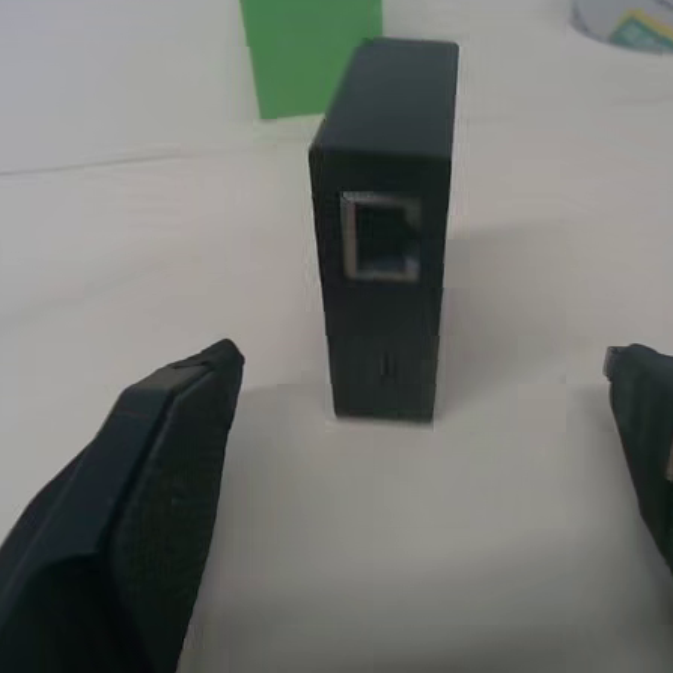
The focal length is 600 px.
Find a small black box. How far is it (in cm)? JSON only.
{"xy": [381, 149], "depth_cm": 8.0}
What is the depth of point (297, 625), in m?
0.085
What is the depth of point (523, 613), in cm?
8.4
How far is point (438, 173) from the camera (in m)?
0.080
